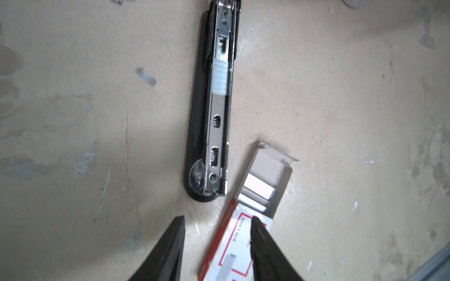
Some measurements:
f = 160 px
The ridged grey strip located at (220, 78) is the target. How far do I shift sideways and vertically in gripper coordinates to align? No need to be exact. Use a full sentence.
To center the ridged grey strip located at (220, 78) on the tool axis, the gripper moves 1 centimetre right and 7 centimetres up.
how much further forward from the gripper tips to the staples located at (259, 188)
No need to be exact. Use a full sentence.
Along the tool axis, the staples located at (259, 188) sits beyond the tool tip by 4 centimetres.
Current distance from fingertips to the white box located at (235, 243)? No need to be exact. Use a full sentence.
The gap between the jaw tips and the white box located at (235, 243) is about 5 centimetres.
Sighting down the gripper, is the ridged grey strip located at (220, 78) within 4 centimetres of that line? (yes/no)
no
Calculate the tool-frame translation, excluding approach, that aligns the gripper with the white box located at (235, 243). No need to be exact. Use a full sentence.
The in-plane displacement from the gripper axis to the white box located at (235, 243) amounts to 2 centimetres right and 4 centimetres down.
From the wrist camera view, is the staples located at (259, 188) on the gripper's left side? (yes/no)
no
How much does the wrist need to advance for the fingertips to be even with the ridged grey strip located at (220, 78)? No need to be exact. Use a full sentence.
Projected onto the approach axis, the distance from the fingertips to the ridged grey strip located at (220, 78) comes to 6 centimetres.
